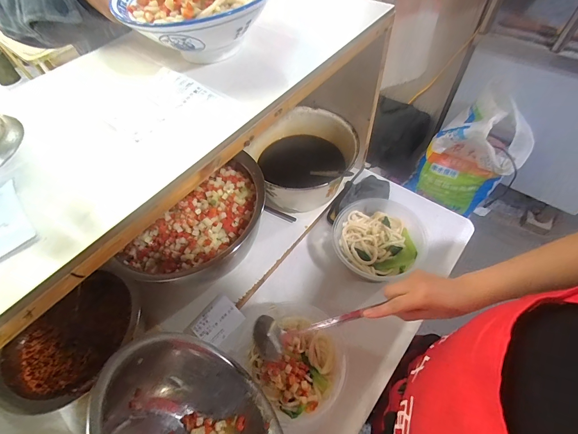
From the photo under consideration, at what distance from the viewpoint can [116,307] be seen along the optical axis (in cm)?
49.5

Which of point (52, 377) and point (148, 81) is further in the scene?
point (52, 377)

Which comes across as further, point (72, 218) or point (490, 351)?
point (72, 218)

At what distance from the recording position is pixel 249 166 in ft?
1.762

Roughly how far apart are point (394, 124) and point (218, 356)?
4.720 ft

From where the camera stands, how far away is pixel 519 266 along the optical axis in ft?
1.323

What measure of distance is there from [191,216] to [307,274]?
0.820 feet

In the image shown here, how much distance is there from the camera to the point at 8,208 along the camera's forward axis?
0.855 ft

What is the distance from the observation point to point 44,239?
248 mm

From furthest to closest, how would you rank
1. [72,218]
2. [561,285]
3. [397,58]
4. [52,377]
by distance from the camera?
[397,58], [52,377], [561,285], [72,218]

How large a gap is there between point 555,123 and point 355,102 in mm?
1203

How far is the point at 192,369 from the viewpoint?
1.322ft

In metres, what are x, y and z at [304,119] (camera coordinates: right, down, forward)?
(0.036, -0.218, 0.670)

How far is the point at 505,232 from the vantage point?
1697mm

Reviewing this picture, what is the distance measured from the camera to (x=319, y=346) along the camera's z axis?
1.558 ft

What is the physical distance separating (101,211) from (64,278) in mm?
61

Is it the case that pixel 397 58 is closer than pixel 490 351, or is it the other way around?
pixel 490 351

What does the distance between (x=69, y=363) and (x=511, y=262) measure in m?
0.661

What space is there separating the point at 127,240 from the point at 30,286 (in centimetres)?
7.4

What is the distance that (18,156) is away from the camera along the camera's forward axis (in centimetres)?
31.7

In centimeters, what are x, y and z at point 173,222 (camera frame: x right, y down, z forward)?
(-20.4, 1.0, 52.5)

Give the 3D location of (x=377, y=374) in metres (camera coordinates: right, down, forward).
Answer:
(0.144, 0.257, 0.485)

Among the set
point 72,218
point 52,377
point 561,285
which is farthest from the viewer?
point 52,377
